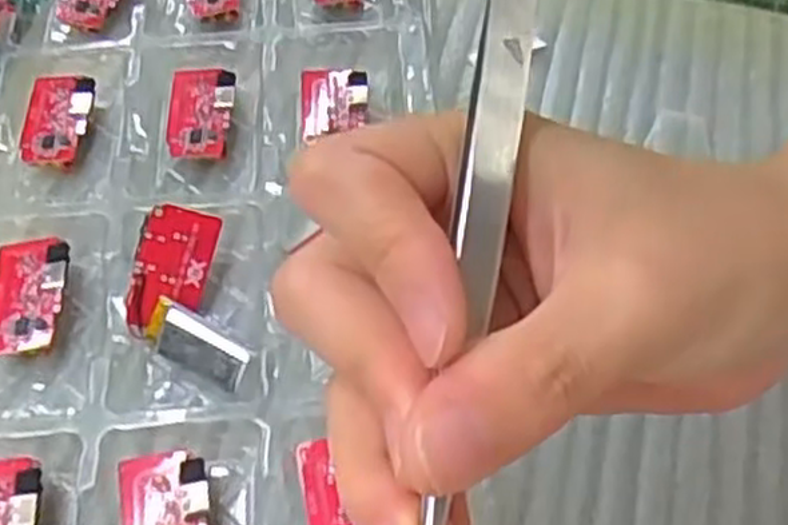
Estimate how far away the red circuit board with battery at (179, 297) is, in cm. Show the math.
Edge pixels: (176, 206), (217, 389)
True size ≈ 5.3 cm
Size in pixels = √((217 - 176)² + (389 - 206)²) = 188 px
Focal length ≈ 970 px
Depth = focal length × true size / size in pixels = 970 × 5.3 / 188 = 27.3 cm
